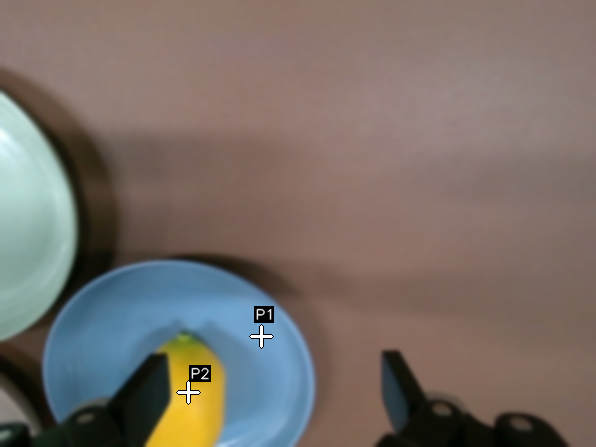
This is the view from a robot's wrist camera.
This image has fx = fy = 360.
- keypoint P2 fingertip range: 104 millimeters.
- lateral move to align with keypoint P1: Left by 17 millimeters.
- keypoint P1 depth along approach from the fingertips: 107 millimeters.
